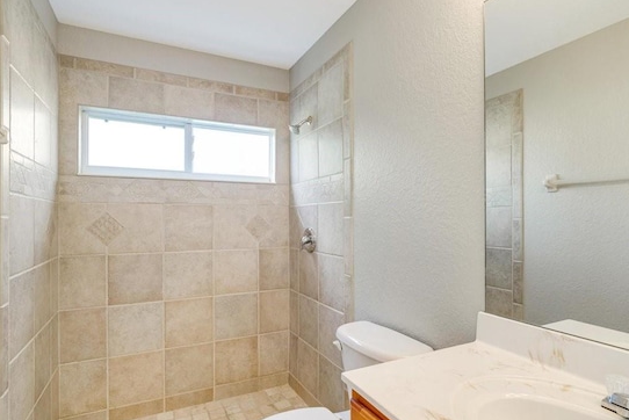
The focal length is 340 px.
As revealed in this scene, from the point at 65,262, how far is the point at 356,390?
1980 millimetres

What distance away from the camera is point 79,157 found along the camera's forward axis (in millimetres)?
2099

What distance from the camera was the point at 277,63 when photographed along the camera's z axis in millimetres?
2551

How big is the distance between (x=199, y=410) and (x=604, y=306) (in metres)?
2.35

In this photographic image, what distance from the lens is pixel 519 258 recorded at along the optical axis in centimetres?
102

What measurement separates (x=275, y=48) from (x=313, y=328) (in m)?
1.91

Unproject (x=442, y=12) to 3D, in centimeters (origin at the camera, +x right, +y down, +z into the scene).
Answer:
(48, -74, 127)

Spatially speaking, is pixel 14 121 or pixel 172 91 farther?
pixel 172 91

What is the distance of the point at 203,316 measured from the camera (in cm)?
234

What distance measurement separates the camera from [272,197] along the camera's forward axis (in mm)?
2575

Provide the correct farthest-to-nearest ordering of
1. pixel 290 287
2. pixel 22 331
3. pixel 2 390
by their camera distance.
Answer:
pixel 290 287 → pixel 22 331 → pixel 2 390

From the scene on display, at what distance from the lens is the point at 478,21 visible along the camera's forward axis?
44.8 inches

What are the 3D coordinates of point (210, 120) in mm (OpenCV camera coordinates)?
(-736, -638, 2426)

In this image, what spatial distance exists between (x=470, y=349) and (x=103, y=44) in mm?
2566

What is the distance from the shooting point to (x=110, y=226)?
214cm

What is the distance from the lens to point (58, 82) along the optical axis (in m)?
2.04

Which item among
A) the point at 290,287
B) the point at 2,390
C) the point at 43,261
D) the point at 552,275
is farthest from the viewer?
the point at 290,287

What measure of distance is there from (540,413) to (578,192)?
56 centimetres

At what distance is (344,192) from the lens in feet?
6.19

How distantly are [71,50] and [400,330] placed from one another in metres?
2.44

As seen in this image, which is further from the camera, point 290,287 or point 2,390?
point 290,287

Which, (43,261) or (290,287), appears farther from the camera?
(290,287)

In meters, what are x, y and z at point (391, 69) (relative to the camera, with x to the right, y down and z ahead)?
(0.35, -0.64, 1.53)
